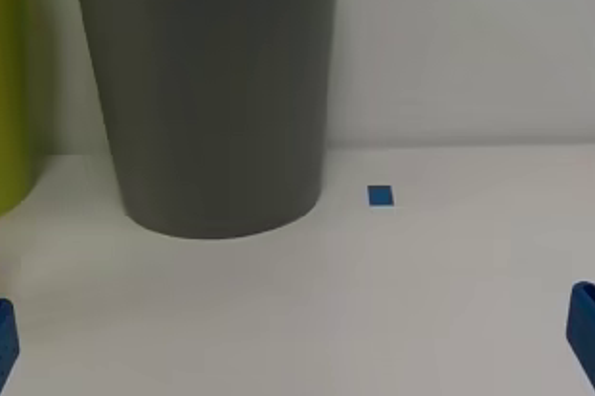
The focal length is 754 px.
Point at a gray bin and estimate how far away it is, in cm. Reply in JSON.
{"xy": [209, 66], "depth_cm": 48.4}
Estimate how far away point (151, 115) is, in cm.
50.5
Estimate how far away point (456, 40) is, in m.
0.67
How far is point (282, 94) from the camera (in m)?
0.51
